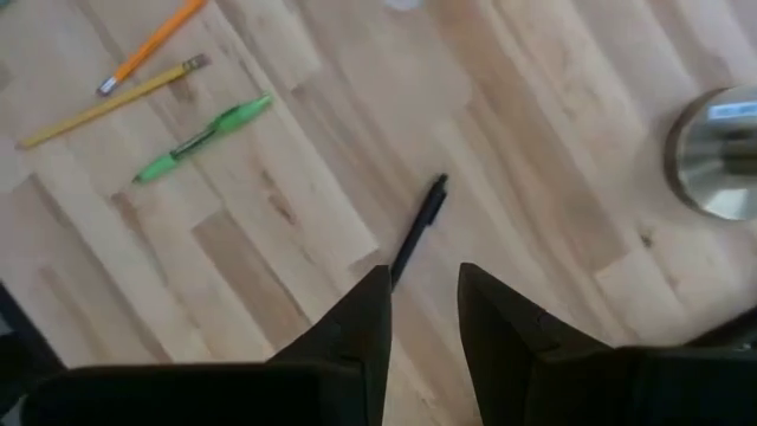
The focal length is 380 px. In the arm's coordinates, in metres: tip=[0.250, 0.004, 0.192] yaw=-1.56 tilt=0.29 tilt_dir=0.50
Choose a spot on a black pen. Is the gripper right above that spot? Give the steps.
Black pen: at (438, 194)
Spot straight below the gripper: (435, 211)
Gap right in the picture ≈ 0.002 m
Gap up in the picture ≈ 0.013 m
Picture right, in the arm's axes = (cos(yaw), sin(yaw)) = (cos(-1.56), sin(-1.56)) = (0.011, -1.000)
Picture up, in the arm's axes = (-sin(yaw), cos(yaw)) = (1.000, 0.011)
Move = gap right × picture right + gap up × picture up = 0.002 × (0.011, -1.000) + 0.013 × (1.000, 0.011) = (0.013, -0.002) m
Goal = tip + move = (0.250, 0.004) + (0.013, -0.002) = (0.263, 0.002) m
Distance to move = √(0.013² + (-0.002)²) = 0.013 m
Lined up (within 0.02 m)? 0.013 < 0.02, so yes
